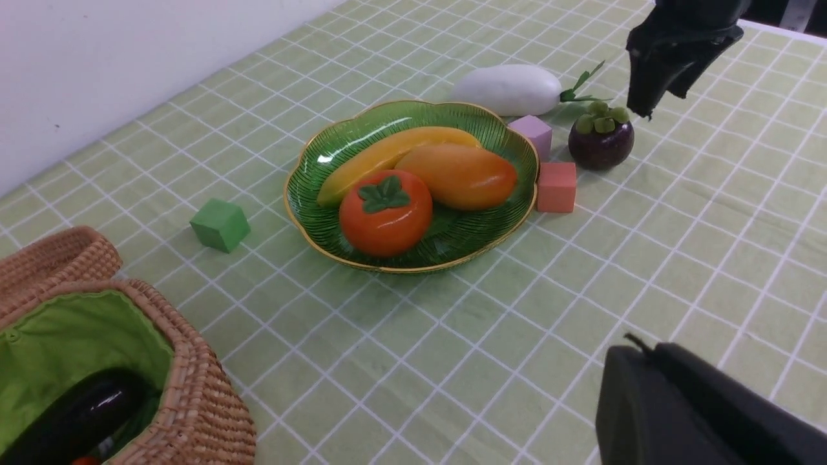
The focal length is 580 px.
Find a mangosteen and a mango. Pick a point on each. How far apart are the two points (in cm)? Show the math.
Mangosteen: pixel (601, 136), depth: about 56.4 cm
Mango: pixel (469, 176), depth: about 52.5 cm
Difference across the image: about 13.8 cm
Depth difference = 56.4 - 52.5 = 3.9 cm
Distance = sqrt(difference across the image^2 + depth difference^2) = sqrt(13.8^2 + 3.9^2) = 14.3 cm
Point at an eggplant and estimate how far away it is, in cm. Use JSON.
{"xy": [99, 404], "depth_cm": 38.1}
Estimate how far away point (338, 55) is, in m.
0.81
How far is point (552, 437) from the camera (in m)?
0.41
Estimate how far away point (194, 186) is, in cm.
63.1
